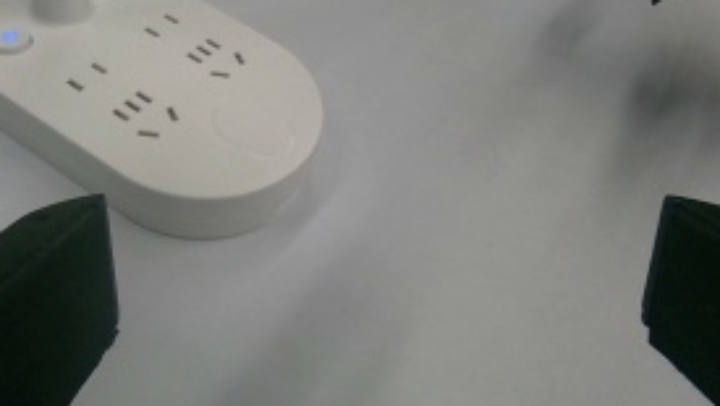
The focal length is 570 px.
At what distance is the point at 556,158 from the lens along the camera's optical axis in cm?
30.4

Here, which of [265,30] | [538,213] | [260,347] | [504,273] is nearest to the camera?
[260,347]

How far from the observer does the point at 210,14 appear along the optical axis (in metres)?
0.259

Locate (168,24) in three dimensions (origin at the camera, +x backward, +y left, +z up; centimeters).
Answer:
(-24.8, 8.6, 8.0)

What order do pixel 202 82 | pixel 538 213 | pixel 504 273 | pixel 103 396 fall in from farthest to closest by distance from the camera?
pixel 538 213 > pixel 504 273 > pixel 202 82 > pixel 103 396

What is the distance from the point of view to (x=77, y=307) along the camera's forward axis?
79 millimetres

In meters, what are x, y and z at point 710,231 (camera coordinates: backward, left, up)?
(-0.071, -0.042, -0.003)

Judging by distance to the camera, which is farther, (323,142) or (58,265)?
(323,142)

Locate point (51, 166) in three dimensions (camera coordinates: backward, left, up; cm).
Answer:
(-22.9, 12.9, 1.5)

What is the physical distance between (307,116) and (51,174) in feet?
0.357

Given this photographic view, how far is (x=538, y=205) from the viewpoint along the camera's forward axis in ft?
0.927

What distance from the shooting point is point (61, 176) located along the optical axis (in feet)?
0.746

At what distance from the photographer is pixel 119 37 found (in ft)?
0.775

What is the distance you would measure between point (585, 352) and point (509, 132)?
0.390 ft

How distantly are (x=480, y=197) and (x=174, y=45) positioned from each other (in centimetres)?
15.7

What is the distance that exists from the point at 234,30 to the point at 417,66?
110mm

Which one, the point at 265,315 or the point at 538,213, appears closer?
the point at 265,315

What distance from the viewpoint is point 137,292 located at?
0.689ft

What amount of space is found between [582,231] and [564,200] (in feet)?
0.060

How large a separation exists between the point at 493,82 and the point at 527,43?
5.1 centimetres

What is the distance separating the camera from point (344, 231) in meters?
0.247

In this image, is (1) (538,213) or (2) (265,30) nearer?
(1) (538,213)

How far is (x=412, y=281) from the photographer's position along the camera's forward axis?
0.793 ft
